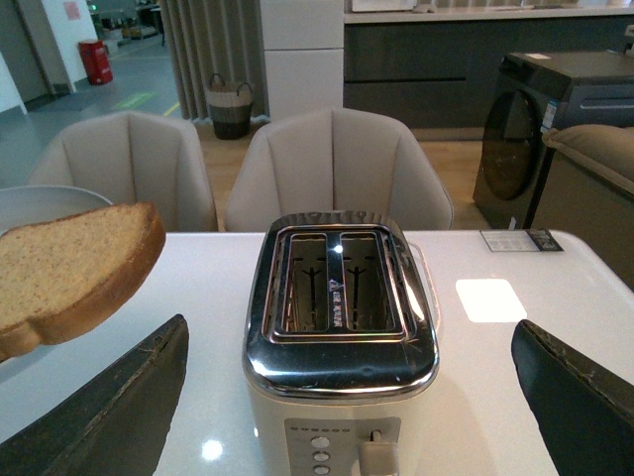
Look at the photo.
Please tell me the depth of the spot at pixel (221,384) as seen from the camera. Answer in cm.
Roughly 48.9 centimetres.
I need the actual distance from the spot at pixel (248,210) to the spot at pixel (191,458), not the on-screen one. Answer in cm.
52.6 centimetres or so.
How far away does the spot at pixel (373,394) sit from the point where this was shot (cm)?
It's roughly 26.7 centimetres from the lens.
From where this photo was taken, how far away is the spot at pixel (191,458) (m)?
Roughly 0.413 metres from the viewpoint.
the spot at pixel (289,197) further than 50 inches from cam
No.
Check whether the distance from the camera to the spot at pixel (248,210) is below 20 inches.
No.
